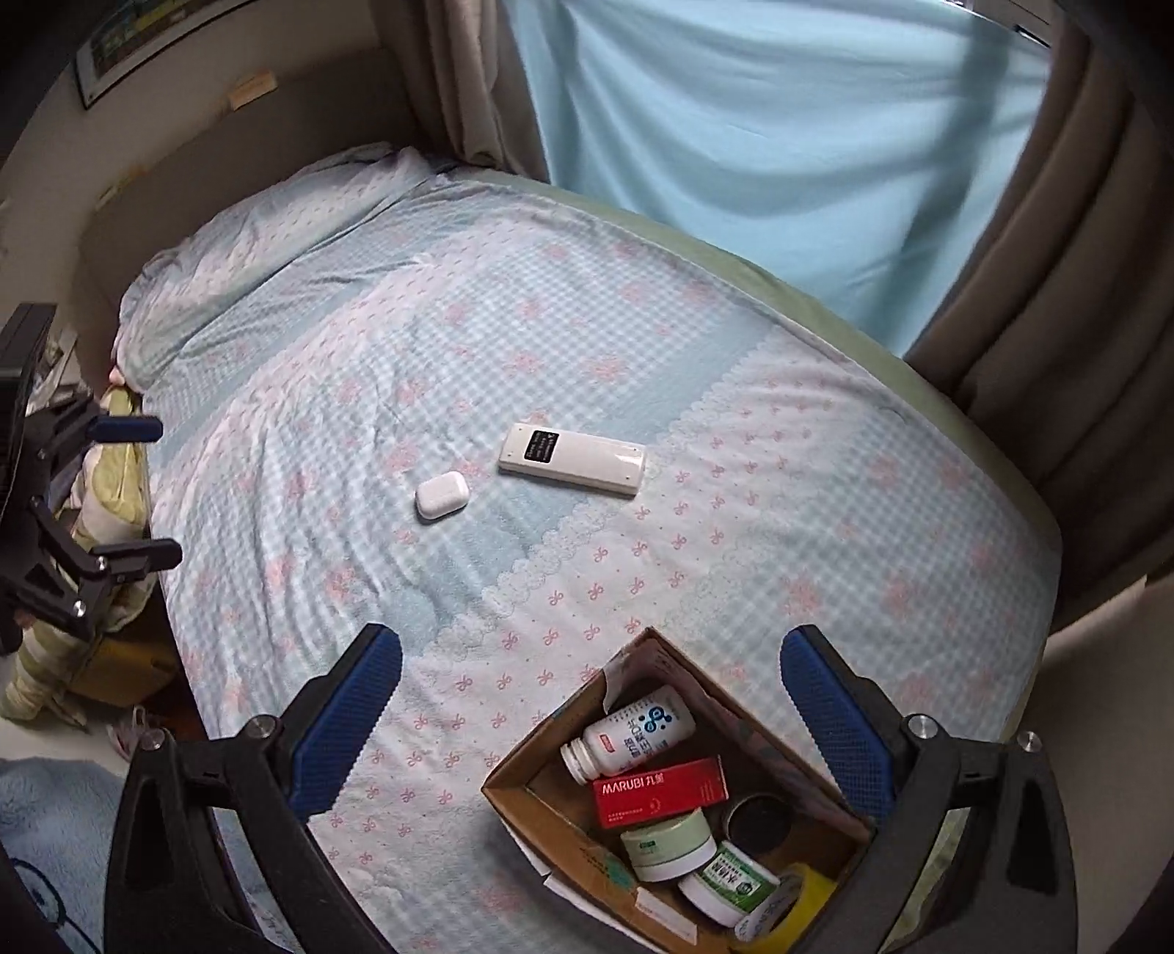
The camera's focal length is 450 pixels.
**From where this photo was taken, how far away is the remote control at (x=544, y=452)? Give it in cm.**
Close to 48cm.

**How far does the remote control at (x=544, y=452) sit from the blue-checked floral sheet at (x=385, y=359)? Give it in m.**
0.31m or so.

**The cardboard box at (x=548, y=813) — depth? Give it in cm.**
That's 31cm.

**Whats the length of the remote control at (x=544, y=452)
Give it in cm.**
15cm or so.

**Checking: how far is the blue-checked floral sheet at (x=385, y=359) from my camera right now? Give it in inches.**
Maybe 23in.

